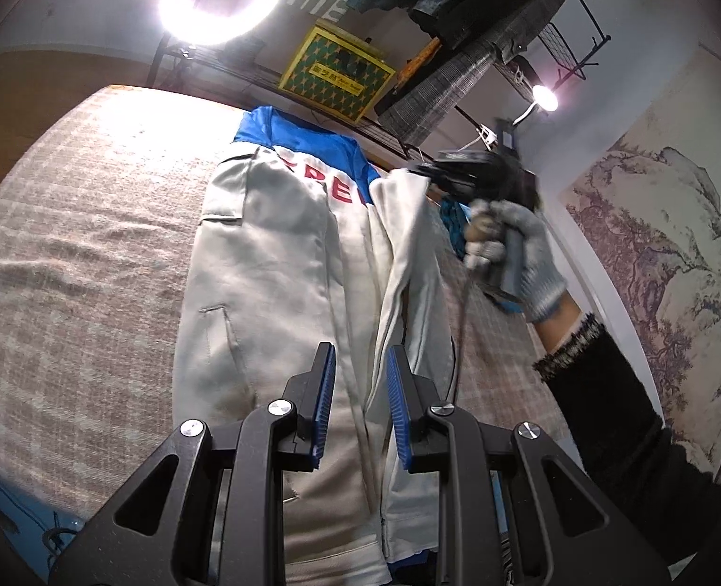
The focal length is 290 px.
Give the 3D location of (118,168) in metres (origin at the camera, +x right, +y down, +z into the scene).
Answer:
(-0.307, -0.152, 0.252)

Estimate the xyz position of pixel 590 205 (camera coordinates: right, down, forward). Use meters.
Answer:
(1.082, -0.394, 1.026)

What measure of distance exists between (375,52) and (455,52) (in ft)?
1.00

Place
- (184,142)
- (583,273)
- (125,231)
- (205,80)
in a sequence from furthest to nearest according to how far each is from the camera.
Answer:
(583,273), (205,80), (184,142), (125,231)

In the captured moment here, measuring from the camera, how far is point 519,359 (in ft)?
1.87

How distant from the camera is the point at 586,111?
1.03 metres

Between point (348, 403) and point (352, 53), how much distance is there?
3.435 feet

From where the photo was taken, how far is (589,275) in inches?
39.32

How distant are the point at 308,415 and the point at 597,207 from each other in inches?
58.97

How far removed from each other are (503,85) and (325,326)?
1.61 m

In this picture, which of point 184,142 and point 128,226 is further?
point 184,142

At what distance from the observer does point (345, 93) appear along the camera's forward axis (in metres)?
0.89

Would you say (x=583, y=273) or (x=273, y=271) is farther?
(x=583, y=273)

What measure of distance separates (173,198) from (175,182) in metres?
0.03

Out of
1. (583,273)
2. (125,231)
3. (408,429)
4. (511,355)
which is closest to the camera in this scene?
(408,429)

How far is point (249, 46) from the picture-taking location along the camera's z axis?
721mm

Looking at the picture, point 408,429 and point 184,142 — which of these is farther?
point 184,142

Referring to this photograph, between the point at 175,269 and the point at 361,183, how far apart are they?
380mm

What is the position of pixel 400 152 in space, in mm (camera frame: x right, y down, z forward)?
(175, -609, 1177)

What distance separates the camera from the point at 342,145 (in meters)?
0.55

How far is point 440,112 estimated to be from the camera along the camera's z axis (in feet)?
2.98

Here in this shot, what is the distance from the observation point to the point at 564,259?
1127 mm

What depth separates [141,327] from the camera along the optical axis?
19.9 cm
